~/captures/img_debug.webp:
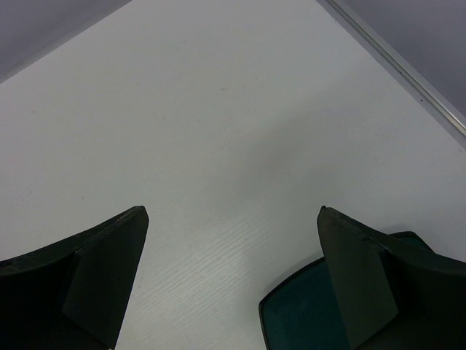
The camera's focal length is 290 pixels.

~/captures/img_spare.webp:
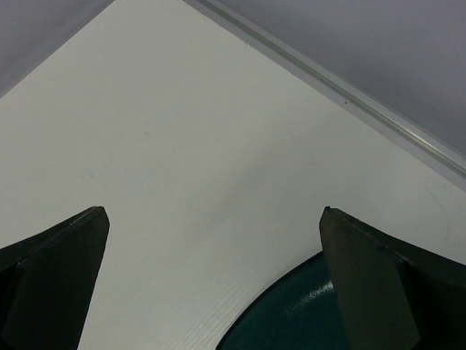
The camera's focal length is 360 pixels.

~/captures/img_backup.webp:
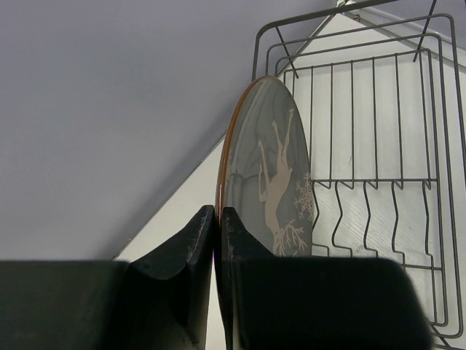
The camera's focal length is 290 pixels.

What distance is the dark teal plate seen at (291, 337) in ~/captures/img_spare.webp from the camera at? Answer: 31.0 cm
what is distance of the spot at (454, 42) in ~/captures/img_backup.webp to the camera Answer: 36.8 cm
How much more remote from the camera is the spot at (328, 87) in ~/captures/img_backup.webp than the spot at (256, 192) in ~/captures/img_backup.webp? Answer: 29.6 cm
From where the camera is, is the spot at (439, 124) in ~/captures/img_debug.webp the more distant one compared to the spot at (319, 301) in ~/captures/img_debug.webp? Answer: yep
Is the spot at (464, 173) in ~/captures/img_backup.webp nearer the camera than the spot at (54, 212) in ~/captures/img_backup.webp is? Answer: yep
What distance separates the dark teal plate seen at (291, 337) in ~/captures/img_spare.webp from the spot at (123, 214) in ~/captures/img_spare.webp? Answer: 22.2 cm
